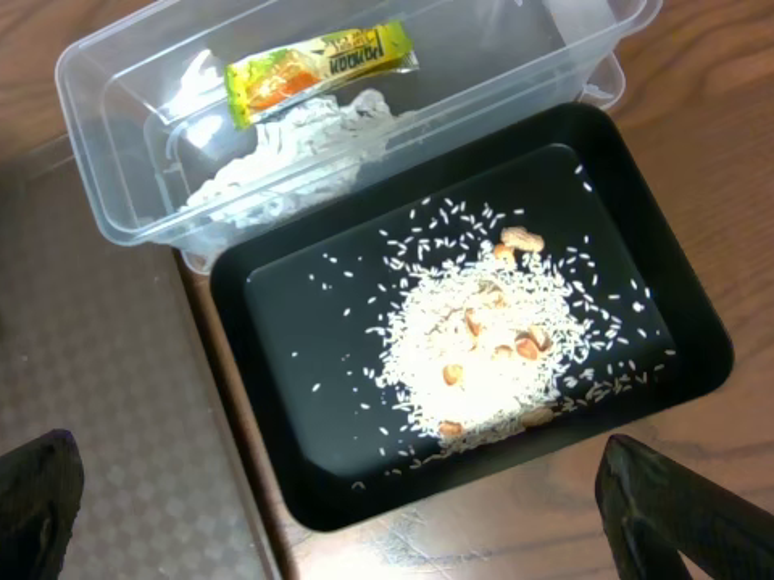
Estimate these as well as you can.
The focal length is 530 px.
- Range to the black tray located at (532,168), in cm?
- 35.6 centimeters
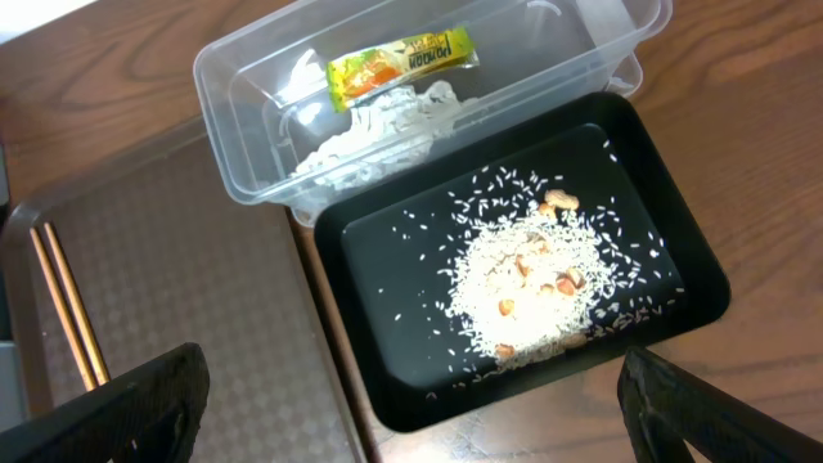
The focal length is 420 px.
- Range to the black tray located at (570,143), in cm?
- 35.8 centimeters
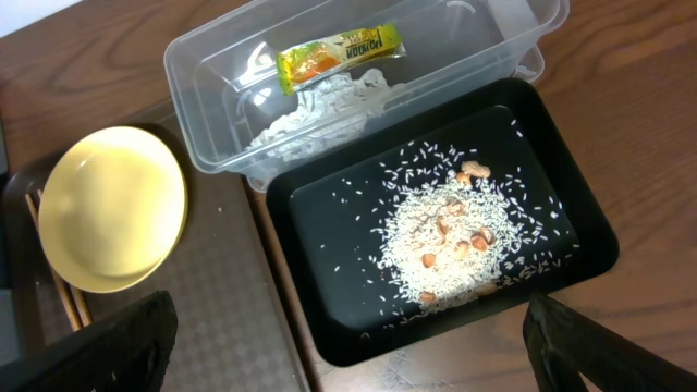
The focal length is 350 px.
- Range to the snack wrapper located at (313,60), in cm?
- 36.6 centimeters
